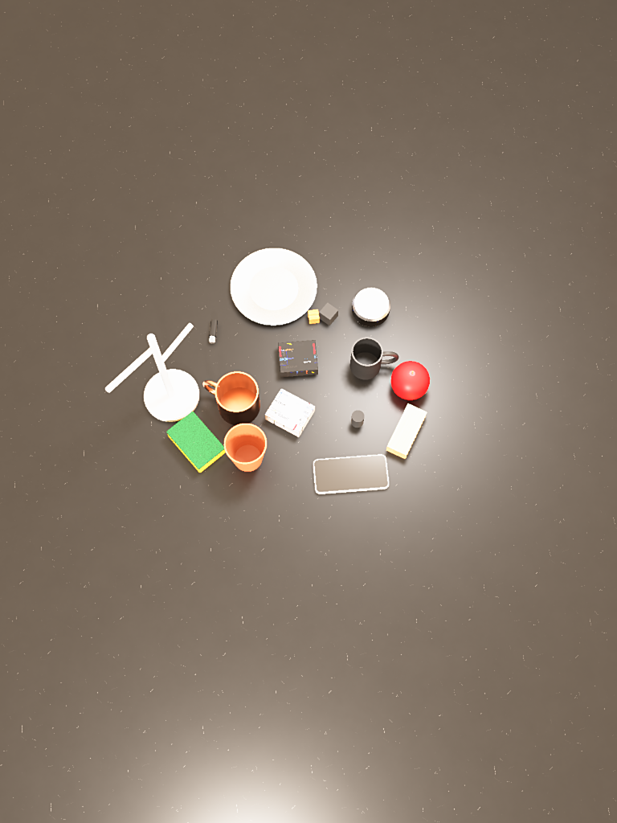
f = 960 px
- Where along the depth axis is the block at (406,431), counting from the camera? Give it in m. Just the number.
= 2.02
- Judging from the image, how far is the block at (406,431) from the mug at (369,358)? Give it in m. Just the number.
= 0.19
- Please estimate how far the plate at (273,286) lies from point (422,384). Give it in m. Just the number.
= 0.42
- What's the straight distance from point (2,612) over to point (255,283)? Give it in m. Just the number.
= 0.89
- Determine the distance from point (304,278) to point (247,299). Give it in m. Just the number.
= 0.14
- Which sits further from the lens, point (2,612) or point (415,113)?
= point (415,113)
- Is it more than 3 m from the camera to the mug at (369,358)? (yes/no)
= No
